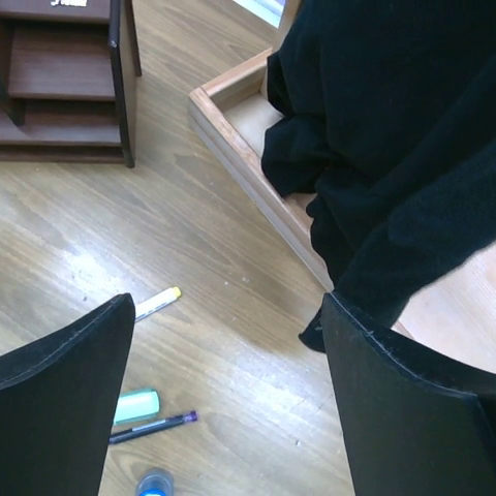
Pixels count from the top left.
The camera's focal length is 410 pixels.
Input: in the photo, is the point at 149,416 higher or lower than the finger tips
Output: lower
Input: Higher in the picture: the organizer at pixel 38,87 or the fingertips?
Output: the organizer at pixel 38,87
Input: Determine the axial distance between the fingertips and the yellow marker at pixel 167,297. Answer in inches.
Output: 5.7 in
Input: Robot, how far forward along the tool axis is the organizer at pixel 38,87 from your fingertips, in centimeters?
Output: 26.6 cm
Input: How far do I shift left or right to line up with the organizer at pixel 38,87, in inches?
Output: left by 6.9 in
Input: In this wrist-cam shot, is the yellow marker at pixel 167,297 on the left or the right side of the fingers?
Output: left
